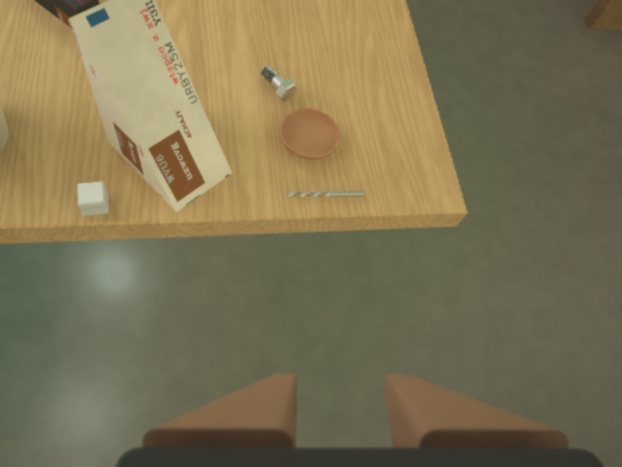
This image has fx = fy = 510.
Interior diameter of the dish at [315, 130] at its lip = 0.05 meters
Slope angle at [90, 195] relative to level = 0 deg
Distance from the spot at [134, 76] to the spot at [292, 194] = 0.15 meters
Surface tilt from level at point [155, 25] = 55 deg
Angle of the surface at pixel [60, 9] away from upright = 0 deg
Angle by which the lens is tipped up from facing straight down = 29 deg
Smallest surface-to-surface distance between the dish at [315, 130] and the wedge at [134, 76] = 0.05 meters
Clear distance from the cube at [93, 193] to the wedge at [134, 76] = 0.03 meters
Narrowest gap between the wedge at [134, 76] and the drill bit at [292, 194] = 0.05 meters
